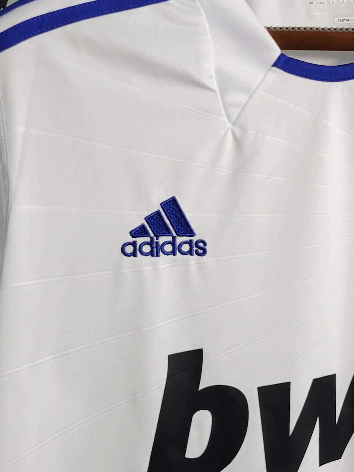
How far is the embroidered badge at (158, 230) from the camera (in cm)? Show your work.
Opposite edges: (121, 245), (207, 244)
Physical span ≈ 5.6 cm
Apparent span = √((207 - 121)² + (245 - 244)²) = 86 px
Focal length ≈ 990 px
Distance from the camera = focal length × physical span / apparent span = 990 × 5.6 / 86 = 64.5 cm
